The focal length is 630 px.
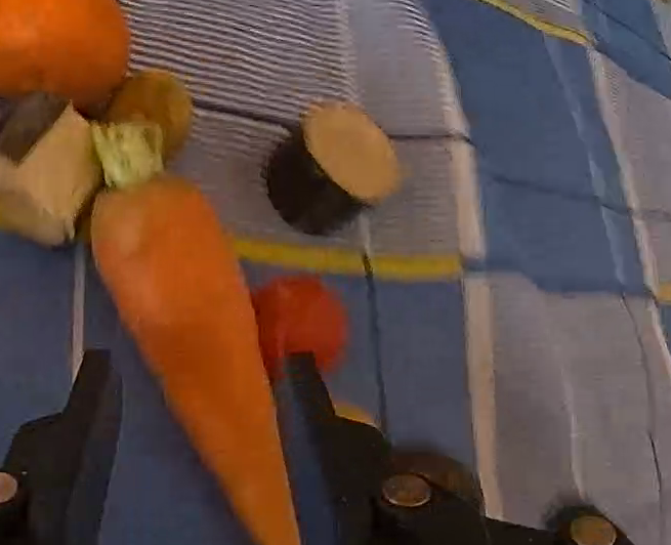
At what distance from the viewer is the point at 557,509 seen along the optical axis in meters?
0.210

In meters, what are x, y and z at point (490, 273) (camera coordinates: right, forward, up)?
(0.056, 0.221, -0.001)

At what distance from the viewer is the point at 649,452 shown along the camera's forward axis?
0.895 ft

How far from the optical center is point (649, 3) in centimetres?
48.2

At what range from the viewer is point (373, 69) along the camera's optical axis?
231 mm

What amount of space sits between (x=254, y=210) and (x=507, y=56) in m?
0.184

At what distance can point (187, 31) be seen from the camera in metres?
0.196

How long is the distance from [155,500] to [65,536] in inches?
3.27

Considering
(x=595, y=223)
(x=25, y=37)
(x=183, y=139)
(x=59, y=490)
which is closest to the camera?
(x=59, y=490)

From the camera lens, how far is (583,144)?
321 mm

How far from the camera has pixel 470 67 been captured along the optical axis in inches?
11.09

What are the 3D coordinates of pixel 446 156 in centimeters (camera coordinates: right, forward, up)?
(4.1, 22.7, 4.1)

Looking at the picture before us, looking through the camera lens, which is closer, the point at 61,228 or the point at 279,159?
the point at 61,228

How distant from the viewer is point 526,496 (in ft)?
0.686

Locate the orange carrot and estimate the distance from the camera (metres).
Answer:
[192, 361], 0.141 metres

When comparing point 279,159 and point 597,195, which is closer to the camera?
point 279,159

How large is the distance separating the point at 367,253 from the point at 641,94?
30.0 centimetres

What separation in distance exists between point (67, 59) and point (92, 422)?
0.097 m
